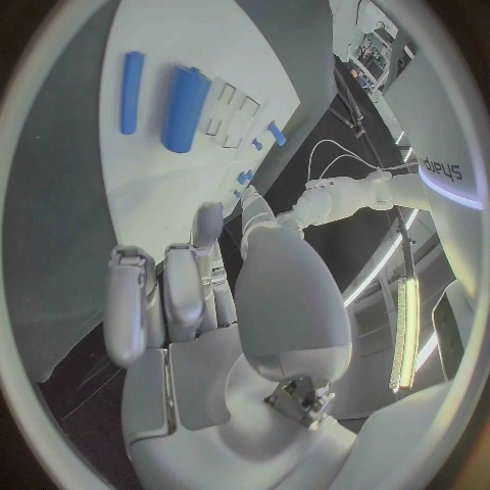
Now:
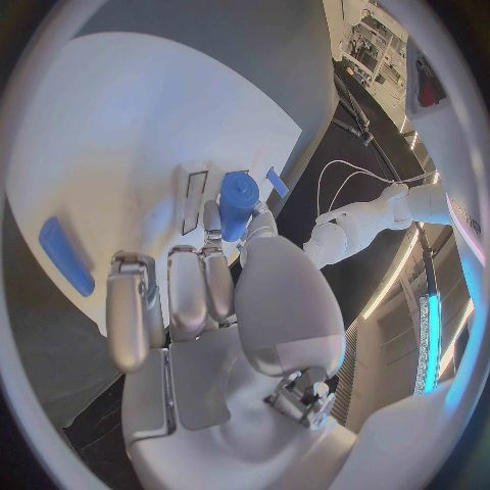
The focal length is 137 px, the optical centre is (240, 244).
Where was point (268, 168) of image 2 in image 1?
[270, 121]
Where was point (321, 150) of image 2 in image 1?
[315, 134]
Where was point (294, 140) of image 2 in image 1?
[293, 108]
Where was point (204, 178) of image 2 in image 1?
[234, 93]
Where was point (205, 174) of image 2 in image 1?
[235, 90]
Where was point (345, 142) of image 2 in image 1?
[339, 131]
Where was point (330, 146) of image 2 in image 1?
[324, 132]
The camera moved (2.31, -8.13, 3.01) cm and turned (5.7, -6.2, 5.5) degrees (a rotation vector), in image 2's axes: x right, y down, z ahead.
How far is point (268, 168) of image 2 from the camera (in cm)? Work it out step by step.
Same point in image 1: (270, 121)
Lens distortion: too large to triangulate
Depth by eye ~ 22.5 cm
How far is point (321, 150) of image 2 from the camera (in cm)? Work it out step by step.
Same point in image 1: (315, 134)
Lens distortion: too large to triangulate
Depth by eye ~ 52.9 cm
